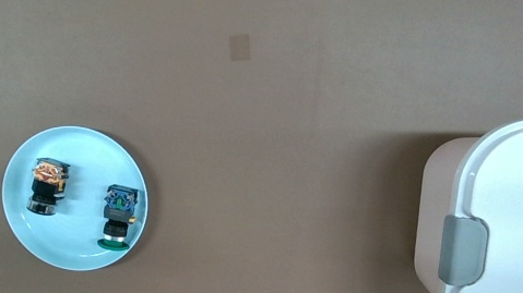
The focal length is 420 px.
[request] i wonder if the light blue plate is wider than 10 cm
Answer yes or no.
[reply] Yes.
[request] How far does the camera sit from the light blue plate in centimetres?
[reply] 55.7 cm.
